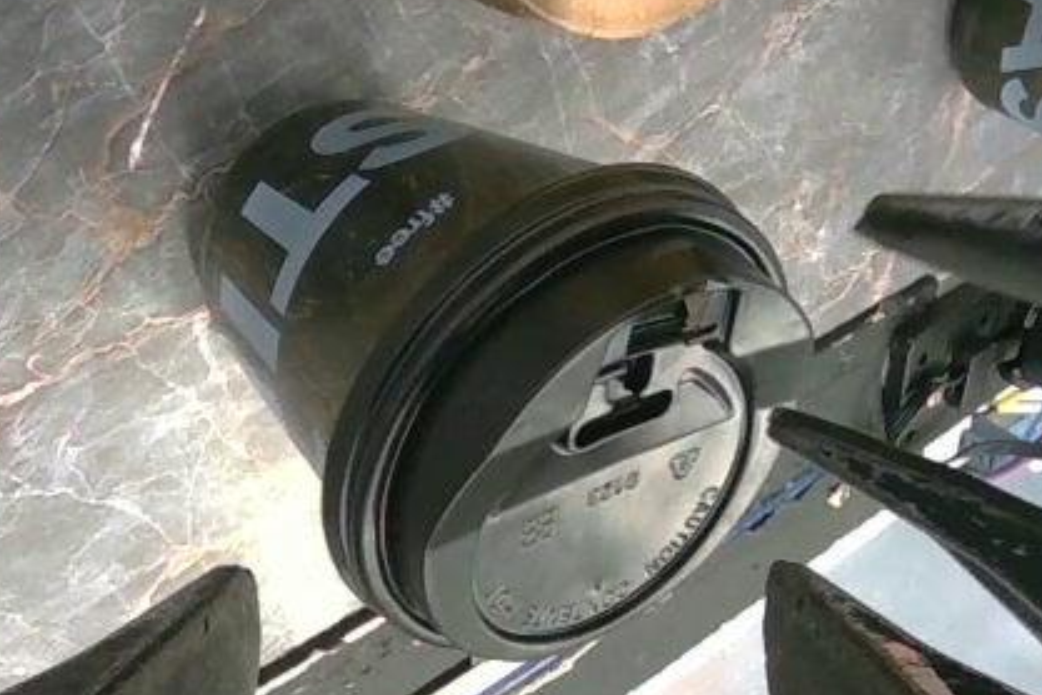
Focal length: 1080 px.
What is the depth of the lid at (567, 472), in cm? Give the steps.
Physical size ≈ 7.4 cm
Edge pixels: (436, 625), (748, 261)
Apparent size = √((748 − 436)² + (625 − 261)²) = 479 px
Distance from the camera = focal length × physical size / apparent size = 1080 × 7.4 / 479 = 16.7 cm
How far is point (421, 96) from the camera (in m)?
0.24
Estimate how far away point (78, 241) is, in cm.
21.3
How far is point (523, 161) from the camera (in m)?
0.17
